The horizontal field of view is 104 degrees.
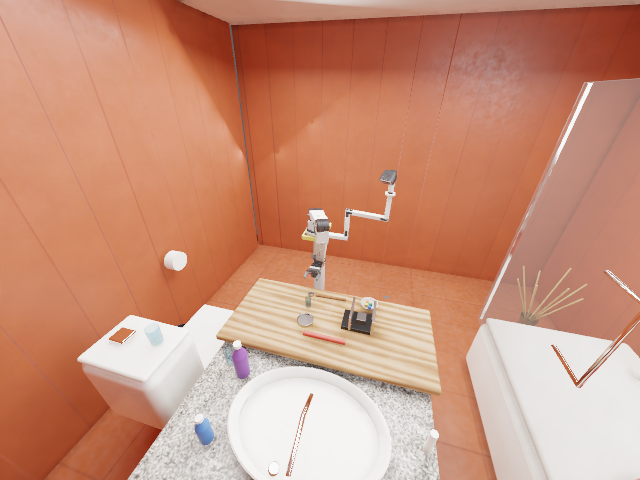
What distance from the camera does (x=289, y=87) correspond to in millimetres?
2550

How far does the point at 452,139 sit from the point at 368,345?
2.126 meters

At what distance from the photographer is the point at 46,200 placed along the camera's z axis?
1253 millimetres

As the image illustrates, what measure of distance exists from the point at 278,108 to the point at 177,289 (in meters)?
2.047

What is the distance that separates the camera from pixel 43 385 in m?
1.349

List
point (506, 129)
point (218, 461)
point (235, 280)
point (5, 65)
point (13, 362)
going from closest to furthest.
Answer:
point (218, 461) < point (5, 65) < point (13, 362) < point (506, 129) < point (235, 280)

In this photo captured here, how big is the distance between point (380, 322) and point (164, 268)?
171.5cm

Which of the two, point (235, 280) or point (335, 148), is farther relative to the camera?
point (235, 280)

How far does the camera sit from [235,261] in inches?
119.83

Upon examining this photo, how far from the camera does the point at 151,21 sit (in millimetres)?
1638

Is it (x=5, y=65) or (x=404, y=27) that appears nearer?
(x=5, y=65)

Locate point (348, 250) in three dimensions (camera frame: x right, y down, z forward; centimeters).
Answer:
(37.2, 13.7, 329.9)

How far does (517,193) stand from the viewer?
2.476 meters

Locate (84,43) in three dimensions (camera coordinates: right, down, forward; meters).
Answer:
(-1.224, -1.021, 1.313)

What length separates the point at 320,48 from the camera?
2.325 m

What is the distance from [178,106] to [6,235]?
132.2 cm

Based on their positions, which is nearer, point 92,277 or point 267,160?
point 92,277

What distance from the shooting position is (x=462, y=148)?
241.4 centimetres

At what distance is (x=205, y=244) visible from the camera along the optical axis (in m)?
2.466

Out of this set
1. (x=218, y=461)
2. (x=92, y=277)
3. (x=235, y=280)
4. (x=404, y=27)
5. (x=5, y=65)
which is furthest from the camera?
(x=235, y=280)

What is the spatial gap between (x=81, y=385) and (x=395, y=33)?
341.5 centimetres

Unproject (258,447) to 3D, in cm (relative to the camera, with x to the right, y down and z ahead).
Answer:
(-22.8, 76.8, 93.5)

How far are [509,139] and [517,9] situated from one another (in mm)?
934
